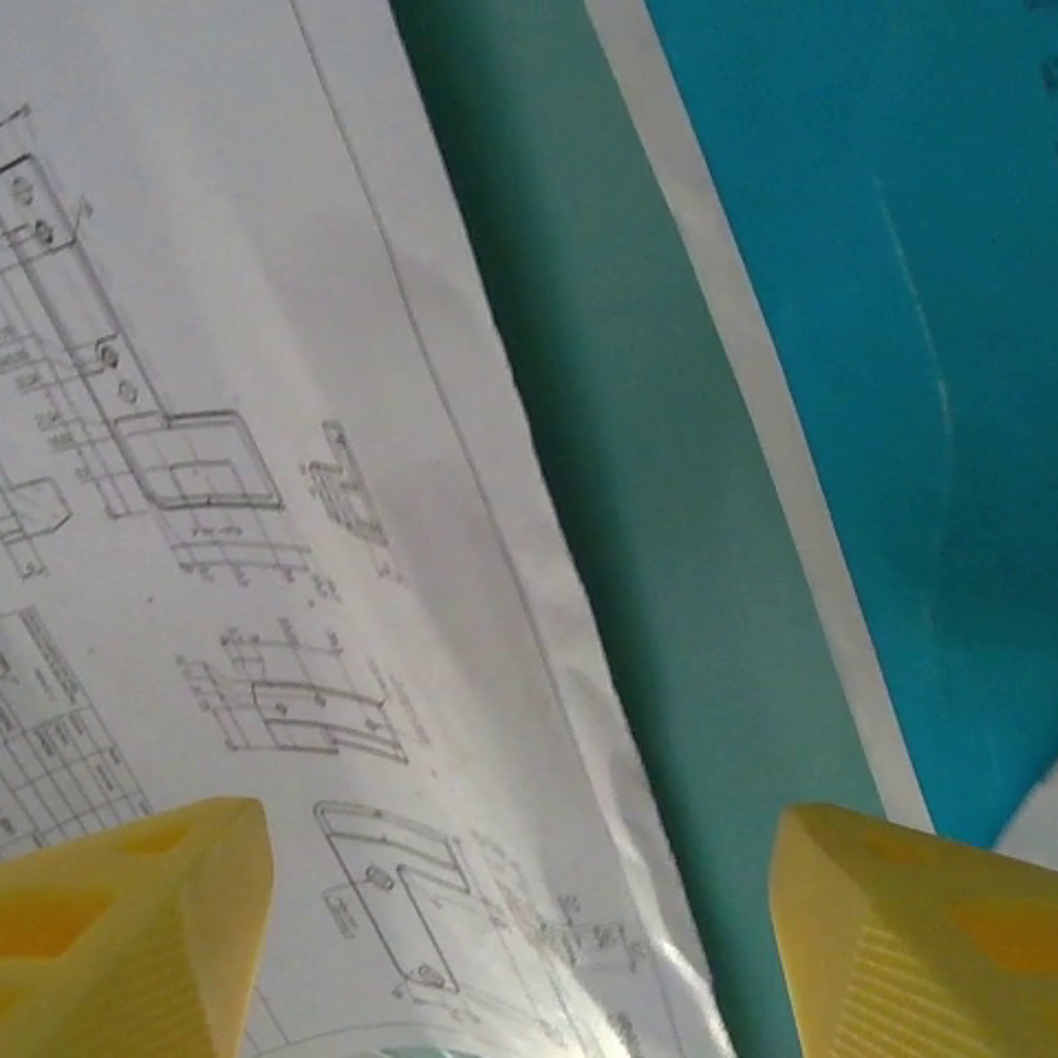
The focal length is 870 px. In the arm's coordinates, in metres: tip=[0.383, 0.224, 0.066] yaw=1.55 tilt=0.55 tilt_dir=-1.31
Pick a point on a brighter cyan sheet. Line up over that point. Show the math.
Brighter cyan sheet: pixel (955, 331)
Where the gripper would land: (685, 599)
Error right in the picture ≈ 0.024 m
Error up in the picture ≈ 0.048 m
Picture right, in the arm's axes = (cos(yaw), sin(yaw)) = (cos(1.55), sin(1.55)) = (0.021, 1.000)
Picture up, in the arm's axes = (-sin(yaw), cos(yaw)) = (-1.000, 0.021)
Move = error right × picture right + error up × picture up = 0.024 × (0.021, 1.000) + 0.048 × (-1.000, 0.021) = (-0.047, 0.025) m
Target = tip + move = (0.383, 0.224) + (-0.047, 0.025) = (0.336, 0.249) m
Distance to move = √((-0.047)² + 0.025²) = 0.053 m
Lined up already (within 0.02 m)? 0.053 ≥ 0.02, so no
